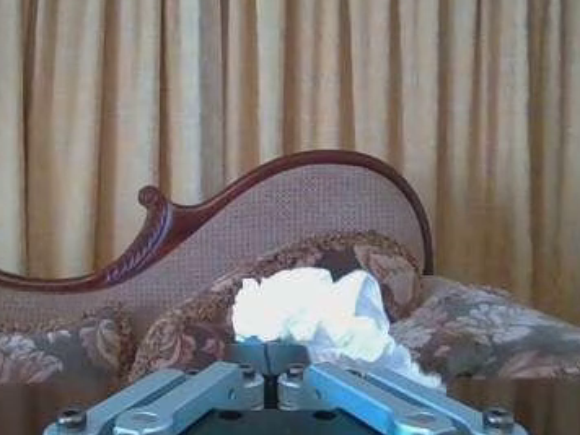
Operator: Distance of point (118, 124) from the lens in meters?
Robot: About 2.28 meters.
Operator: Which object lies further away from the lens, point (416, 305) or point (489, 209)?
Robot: Point (489, 209).
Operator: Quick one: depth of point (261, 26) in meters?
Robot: About 2.34 meters.
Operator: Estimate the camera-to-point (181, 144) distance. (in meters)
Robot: About 2.28 meters.
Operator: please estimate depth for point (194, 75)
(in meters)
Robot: About 2.26 meters.
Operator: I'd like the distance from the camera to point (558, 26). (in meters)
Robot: About 2.55 meters.
